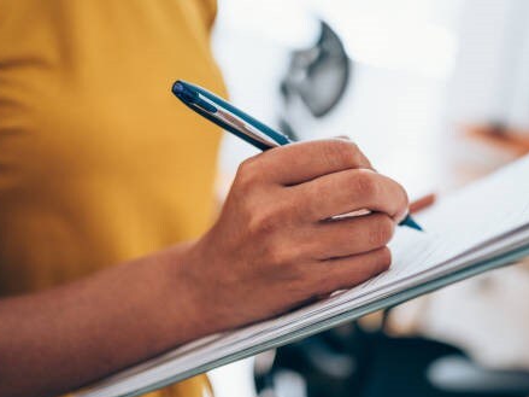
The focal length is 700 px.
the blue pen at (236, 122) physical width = 1.1 cm
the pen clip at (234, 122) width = 0.6 cm
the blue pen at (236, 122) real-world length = 14.0 cm
